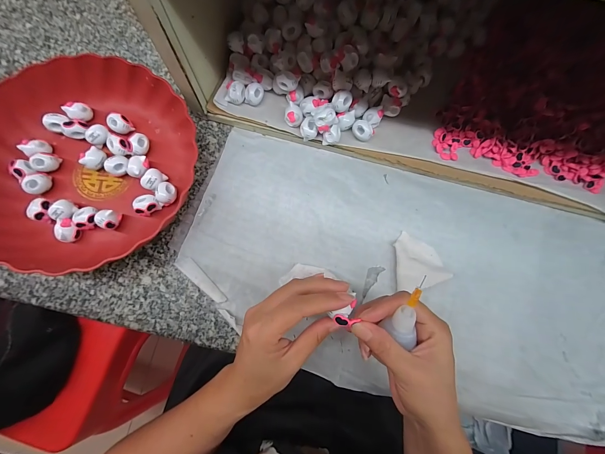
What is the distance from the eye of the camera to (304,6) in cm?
31.1

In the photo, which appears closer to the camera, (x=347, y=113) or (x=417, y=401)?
(x=417, y=401)

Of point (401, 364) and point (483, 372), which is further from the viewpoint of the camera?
point (483, 372)

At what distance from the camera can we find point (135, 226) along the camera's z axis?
315mm

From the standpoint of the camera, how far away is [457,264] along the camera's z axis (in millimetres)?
314

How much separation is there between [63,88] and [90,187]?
12.4 cm

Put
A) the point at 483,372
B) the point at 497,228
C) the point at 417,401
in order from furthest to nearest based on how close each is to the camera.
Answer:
the point at 497,228, the point at 483,372, the point at 417,401

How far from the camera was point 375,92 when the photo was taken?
0.331 m

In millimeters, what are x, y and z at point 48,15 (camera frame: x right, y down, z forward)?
(-359, -299, 378)

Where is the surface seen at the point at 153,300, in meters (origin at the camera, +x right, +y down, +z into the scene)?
(-0.166, 0.082, 0.298)

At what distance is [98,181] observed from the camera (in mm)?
323

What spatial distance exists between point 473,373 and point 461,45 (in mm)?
401

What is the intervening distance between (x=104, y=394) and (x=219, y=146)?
0.550 m

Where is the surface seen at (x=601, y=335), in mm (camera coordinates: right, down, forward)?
(342, 124, 306)

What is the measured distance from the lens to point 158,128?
1.110ft

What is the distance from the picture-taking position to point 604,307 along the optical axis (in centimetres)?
31.3

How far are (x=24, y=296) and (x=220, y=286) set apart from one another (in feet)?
0.707

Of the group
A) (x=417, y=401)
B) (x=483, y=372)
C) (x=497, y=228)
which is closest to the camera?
(x=417, y=401)

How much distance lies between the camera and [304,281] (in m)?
0.219

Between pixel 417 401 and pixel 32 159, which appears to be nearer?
pixel 417 401

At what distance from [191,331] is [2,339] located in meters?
0.434

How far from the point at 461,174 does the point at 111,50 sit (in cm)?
48.9

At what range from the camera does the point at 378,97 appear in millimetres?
336
